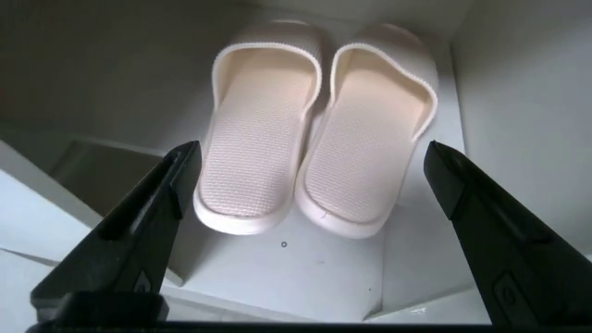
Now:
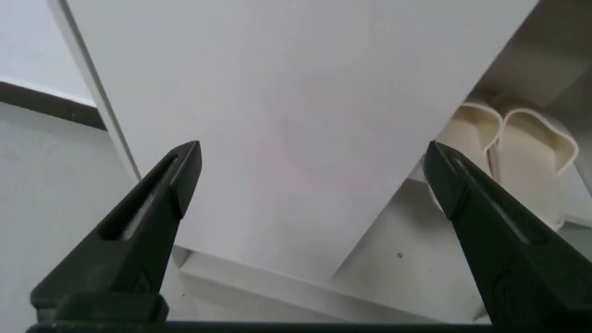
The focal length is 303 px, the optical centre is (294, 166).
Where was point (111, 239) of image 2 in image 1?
on the gripper
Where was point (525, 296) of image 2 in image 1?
on the gripper
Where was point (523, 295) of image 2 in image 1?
on the gripper
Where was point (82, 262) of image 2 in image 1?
on the gripper
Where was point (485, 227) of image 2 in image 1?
on the gripper
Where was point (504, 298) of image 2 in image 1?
on the gripper
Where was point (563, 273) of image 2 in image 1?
on the gripper
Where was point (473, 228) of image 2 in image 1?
on the gripper
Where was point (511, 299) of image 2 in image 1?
on the gripper
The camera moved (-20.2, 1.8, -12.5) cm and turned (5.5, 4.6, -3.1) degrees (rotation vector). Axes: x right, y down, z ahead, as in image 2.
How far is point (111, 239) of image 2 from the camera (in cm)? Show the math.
Match in image 1: it moves with the camera, so can't triangulate
Depth by eye ~ 7.9 cm
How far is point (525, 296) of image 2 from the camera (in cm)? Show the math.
Match in image 1: it moves with the camera, so can't triangulate
Depth by eye ~ 7.1 cm
